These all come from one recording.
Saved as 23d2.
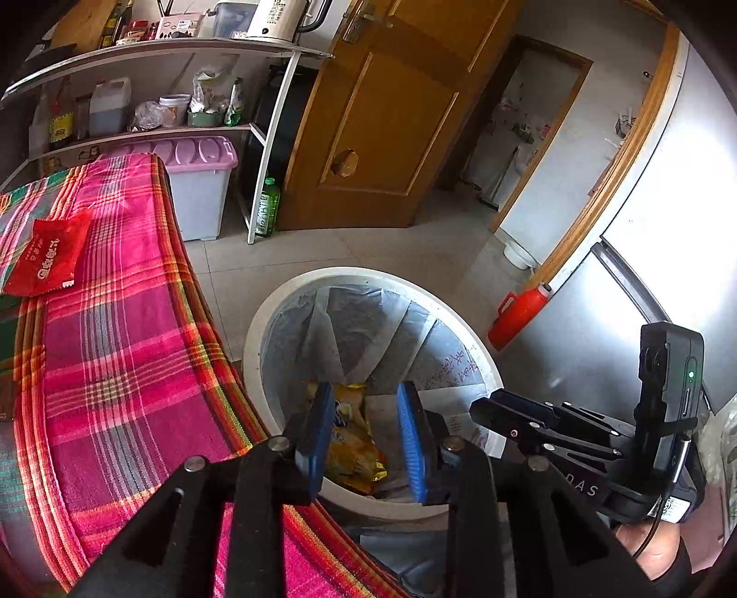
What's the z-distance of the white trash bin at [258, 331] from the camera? About 7.8 in.
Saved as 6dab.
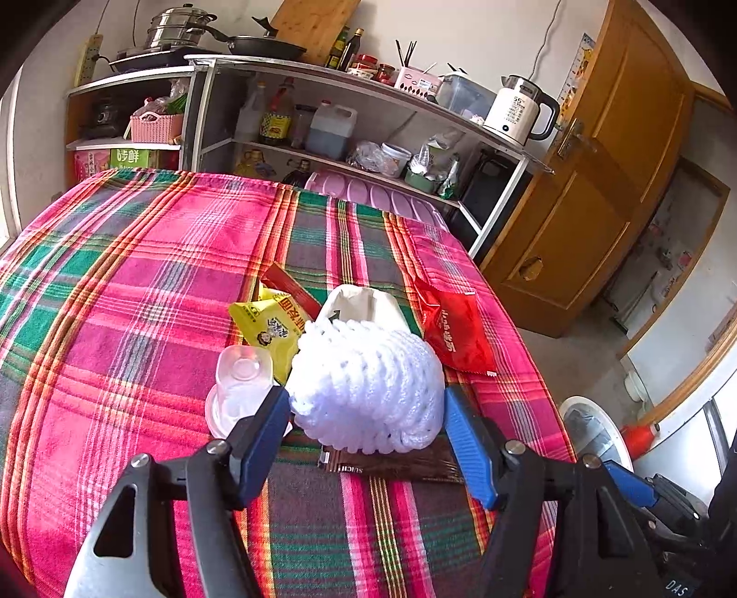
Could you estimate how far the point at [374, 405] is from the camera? About 4.1 in.
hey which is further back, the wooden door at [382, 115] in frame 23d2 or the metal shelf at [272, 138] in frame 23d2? The wooden door.
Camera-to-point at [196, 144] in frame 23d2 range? About 29.8 in.
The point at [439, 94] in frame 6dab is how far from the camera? About 29.1 in.
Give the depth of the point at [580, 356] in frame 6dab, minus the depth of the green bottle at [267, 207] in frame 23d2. 18.2 in.
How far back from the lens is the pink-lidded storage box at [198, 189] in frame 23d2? About 28.5 in.
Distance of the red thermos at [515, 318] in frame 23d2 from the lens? About 37.7 in.
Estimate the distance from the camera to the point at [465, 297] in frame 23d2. About 51.4 in.
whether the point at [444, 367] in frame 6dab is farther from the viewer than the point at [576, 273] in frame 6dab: No.
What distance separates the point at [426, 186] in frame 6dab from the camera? About 40.4 in.
